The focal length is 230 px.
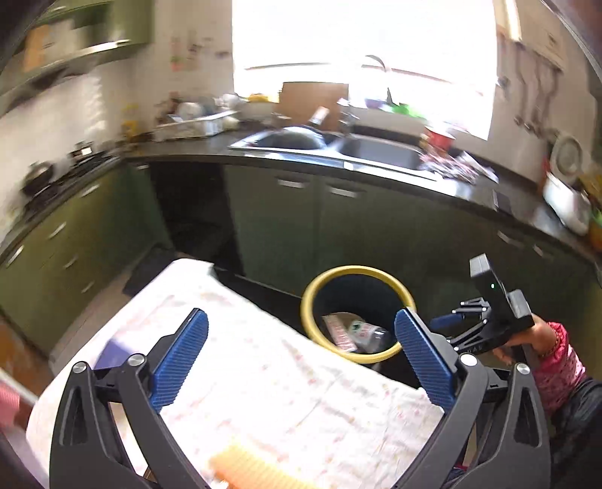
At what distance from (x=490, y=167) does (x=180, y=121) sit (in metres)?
1.735

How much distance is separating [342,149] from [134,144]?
1559 mm

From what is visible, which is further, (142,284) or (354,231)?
(142,284)

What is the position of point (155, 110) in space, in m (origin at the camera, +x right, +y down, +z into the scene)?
(-1.132, -1.086, 1.326)

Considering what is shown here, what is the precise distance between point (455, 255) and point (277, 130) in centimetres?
100.4

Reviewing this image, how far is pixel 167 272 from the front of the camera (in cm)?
42.5

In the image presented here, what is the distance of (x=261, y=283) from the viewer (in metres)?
1.274

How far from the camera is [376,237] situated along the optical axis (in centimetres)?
78.8

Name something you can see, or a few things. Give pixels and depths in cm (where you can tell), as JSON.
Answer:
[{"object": "yellow-rimmed bin", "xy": [312, 323], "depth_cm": 42.7}, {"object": "plastic bottle", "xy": [367, 331], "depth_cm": 49.4}, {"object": "milk carton", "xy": [338, 332], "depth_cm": 50.9}, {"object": "orange sponge", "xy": [248, 470]}, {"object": "white flowered tablecloth", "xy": [263, 376], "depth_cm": 30.4}]

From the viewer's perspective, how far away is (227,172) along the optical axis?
873mm

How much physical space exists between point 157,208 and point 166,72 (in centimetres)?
107.0

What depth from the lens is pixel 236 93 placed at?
116.6 cm

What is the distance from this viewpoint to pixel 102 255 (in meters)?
1.125

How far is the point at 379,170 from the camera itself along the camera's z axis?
0.671 m

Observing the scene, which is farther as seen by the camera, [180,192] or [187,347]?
[180,192]

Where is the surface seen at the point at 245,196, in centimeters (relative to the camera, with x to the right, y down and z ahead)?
(-21.6, -21.2, 91.5)

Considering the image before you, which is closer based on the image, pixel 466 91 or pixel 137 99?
pixel 466 91

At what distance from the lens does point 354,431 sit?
236mm
